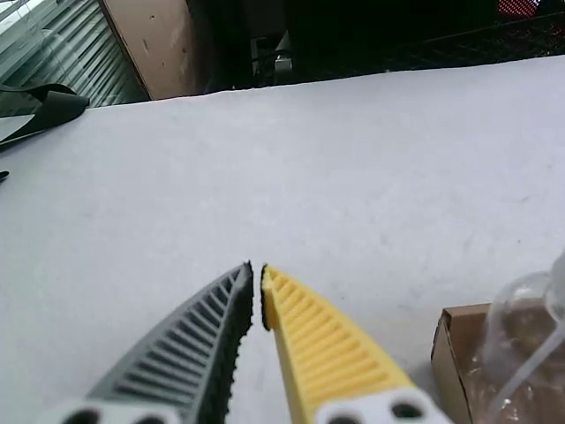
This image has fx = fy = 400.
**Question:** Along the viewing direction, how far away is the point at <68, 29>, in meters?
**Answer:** 0.968 meters.

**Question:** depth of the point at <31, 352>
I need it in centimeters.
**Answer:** 26.6 centimeters.

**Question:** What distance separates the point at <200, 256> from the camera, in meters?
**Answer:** 0.293 meters.

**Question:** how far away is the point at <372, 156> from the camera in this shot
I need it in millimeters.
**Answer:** 327 millimeters.

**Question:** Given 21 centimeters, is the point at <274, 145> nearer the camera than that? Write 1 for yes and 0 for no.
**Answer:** 0

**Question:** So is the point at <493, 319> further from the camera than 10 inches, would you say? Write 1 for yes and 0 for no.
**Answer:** 0

